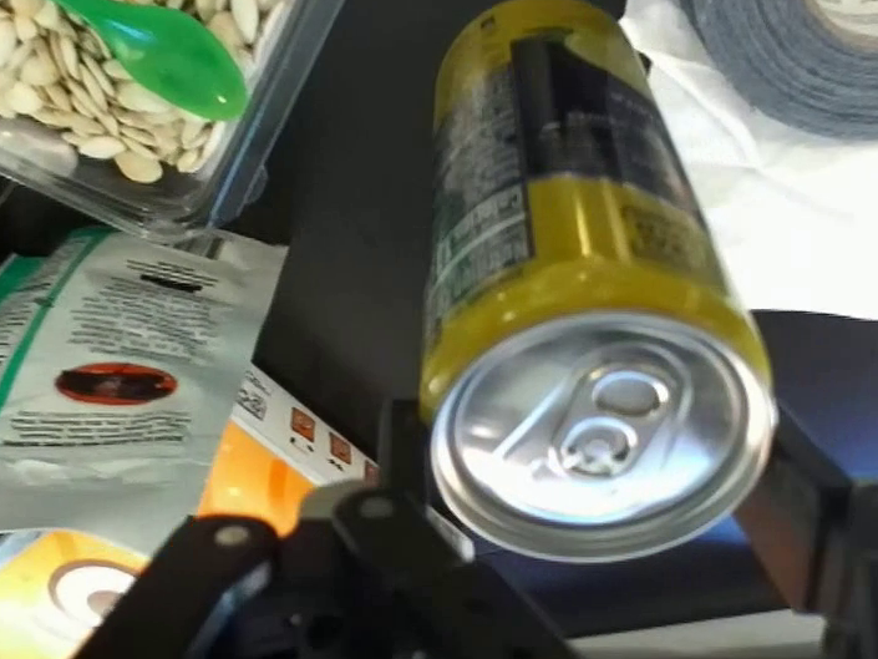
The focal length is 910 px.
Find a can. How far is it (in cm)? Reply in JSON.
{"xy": [597, 407], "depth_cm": 13.4}
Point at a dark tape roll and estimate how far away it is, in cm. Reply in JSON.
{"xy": [846, 86], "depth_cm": 34.7}
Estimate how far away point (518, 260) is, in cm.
13.9
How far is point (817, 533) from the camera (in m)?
0.131
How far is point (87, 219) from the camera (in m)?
0.450
